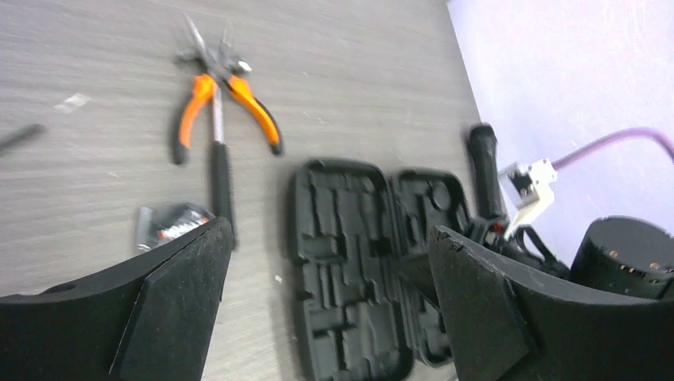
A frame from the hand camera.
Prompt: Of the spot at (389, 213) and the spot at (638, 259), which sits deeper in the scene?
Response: spot at (389, 213)

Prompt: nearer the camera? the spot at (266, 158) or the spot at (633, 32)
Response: spot at (266, 158)

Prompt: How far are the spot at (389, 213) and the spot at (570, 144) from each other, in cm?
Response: 41.9

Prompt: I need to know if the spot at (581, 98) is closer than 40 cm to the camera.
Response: no

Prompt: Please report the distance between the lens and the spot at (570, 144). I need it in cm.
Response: 62.3

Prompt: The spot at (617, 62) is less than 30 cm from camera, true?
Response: no

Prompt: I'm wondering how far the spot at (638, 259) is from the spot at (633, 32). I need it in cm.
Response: 50.5

